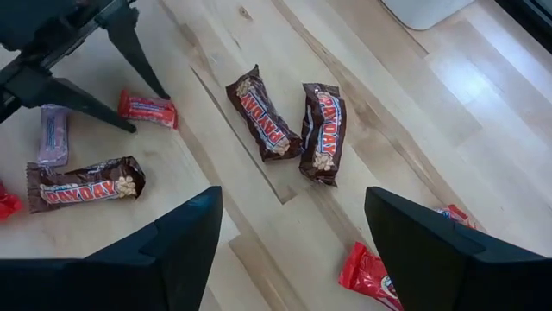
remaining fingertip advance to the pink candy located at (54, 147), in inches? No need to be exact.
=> 5 inches
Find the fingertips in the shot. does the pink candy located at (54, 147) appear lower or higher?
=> Higher
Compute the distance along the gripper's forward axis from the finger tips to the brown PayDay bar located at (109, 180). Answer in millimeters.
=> 105 millimeters
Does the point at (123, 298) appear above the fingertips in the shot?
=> Nope
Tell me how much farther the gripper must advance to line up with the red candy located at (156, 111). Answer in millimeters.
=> 160 millimeters
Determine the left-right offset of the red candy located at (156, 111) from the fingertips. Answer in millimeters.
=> 121 millimeters left
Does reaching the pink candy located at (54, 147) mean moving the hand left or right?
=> Left
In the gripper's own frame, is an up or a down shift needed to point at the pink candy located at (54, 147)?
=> Down
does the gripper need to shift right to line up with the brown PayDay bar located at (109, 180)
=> Nope
